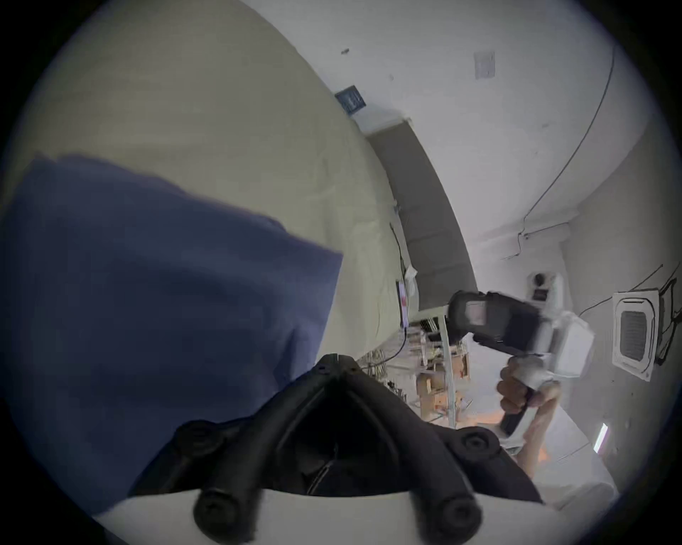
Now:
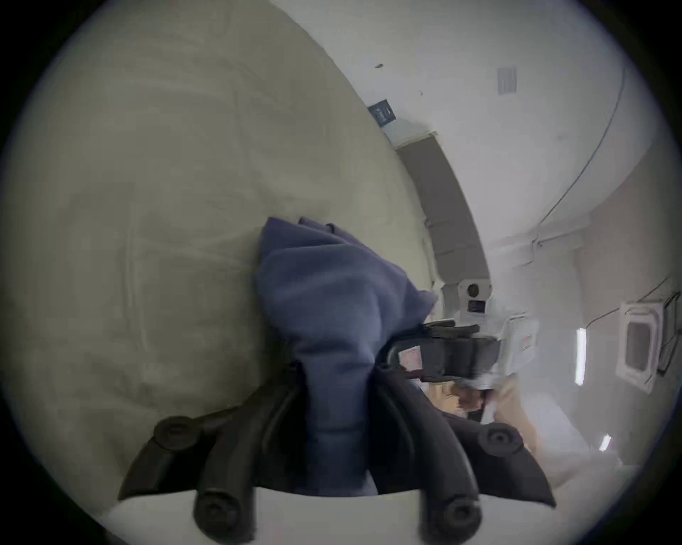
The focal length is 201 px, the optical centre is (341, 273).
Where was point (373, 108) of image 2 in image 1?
[341, 95]
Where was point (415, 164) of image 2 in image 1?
[386, 151]
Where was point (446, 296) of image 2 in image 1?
[420, 286]
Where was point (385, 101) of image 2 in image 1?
[353, 87]
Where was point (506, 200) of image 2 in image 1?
[490, 190]
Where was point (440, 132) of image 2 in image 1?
[413, 118]
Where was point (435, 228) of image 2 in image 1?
[406, 214]
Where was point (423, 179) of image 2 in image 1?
[395, 165]
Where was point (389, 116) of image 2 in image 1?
[359, 103]
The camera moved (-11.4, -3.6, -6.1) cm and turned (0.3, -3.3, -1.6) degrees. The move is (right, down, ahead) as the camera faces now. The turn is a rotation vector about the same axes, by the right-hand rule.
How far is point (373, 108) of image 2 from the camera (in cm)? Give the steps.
In image 1: (341, 95)
Lens distortion: too large to triangulate
Estimated depth ≈ 90.9 cm
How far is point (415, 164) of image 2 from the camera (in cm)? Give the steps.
In image 1: (386, 151)
Lens distortion: too large to triangulate
Estimated depth ≈ 109.0 cm
